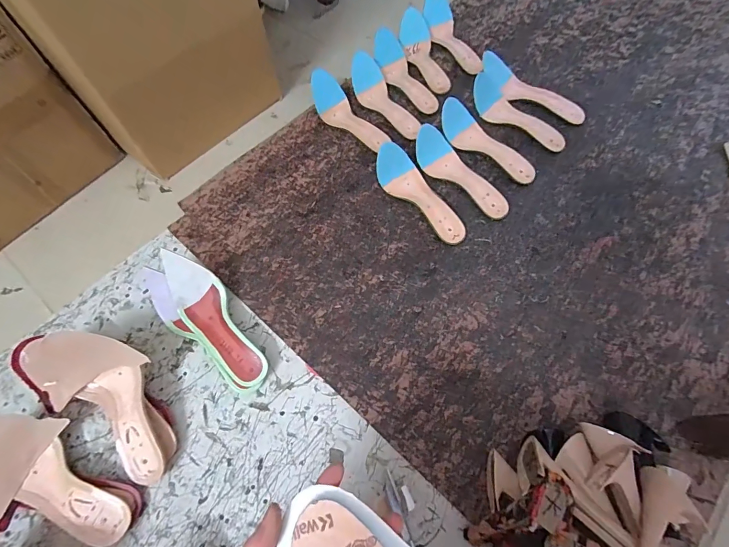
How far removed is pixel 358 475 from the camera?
1.603ft

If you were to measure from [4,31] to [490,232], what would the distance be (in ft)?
2.60

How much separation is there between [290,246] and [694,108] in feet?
2.94

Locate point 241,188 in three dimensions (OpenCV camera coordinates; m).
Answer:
(-0.238, -0.165, 0.703)

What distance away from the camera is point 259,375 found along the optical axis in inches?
20.70

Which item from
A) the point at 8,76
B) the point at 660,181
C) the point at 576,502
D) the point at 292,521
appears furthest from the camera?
the point at 660,181

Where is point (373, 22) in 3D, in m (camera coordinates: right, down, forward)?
(0.024, -0.656, 0.949)

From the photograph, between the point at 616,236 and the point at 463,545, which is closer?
the point at 463,545

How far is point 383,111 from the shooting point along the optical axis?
0.79m

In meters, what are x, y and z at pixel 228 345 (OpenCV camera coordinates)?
(-0.202, 0.108, 0.541)

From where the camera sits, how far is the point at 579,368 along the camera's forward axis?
0.54 metres

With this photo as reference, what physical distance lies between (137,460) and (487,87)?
88.7 centimetres

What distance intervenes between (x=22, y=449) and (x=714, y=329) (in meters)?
1.00

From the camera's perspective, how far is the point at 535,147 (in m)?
0.73

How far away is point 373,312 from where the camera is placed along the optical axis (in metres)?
0.58

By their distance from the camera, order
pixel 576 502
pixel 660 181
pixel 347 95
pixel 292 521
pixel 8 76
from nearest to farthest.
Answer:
pixel 292 521, pixel 576 502, pixel 8 76, pixel 660 181, pixel 347 95

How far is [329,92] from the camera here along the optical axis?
768 mm

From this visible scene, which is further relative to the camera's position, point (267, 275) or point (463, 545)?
point (267, 275)

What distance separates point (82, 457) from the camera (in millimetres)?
504

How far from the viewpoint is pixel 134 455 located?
0.48 metres

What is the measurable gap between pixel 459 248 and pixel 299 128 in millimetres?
427

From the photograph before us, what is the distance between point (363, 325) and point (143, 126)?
20.08 inches
